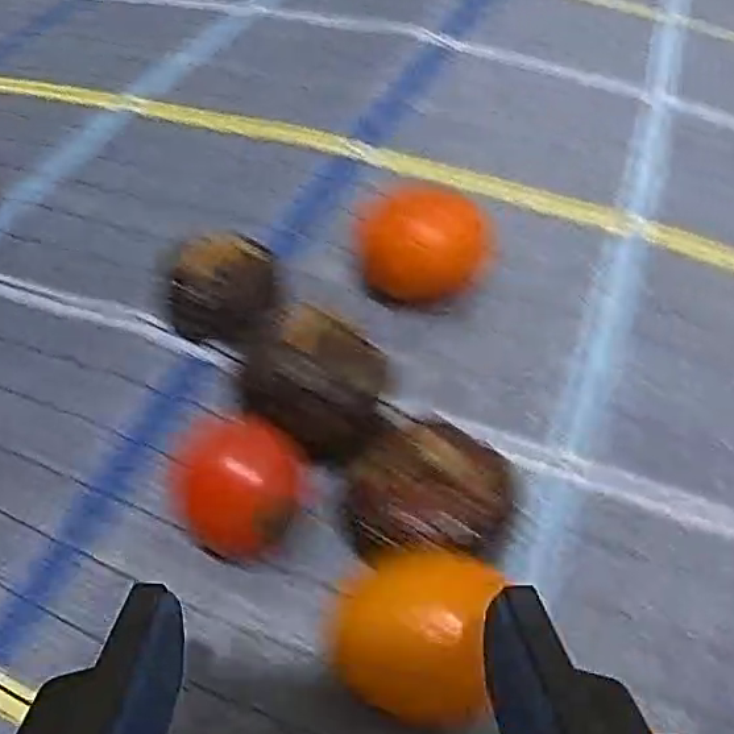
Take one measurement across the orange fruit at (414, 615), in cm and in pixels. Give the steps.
Real size ≈ 3.3 cm
Edge pixels: (399, 720), (424, 549)
Size in the image = sqrt((424 - 399)^2 + (720 - 549)^2) = 173 px
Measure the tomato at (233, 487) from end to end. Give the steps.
Real size ≈ 3.0 cm
Edge pixels: (197, 539), (276, 429)
Size in the image = sqrt((276 - 197)^2 + (539 - 429)^2) = 135 px
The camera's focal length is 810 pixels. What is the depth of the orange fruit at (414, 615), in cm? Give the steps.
Depth = focal length * real size / size in the image = 810 * 3.3 / 173 = 15.5 cm
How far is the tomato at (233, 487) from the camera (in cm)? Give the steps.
Depth = focal length * real size / size in the image = 810 * 3.0 / 135 = 18.0 cm
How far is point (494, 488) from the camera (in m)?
0.172
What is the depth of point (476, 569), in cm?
15.5
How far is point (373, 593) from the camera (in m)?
0.149
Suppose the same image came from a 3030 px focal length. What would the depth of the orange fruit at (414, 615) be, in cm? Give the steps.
Depth = focal length * real size / size in the image = 3030 * 3.3 / 173 = 57.8 cm
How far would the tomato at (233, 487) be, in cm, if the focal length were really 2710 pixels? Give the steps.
Depth = focal length * real size / size in the image = 2710 * 3.0 / 135 = 60.2 cm
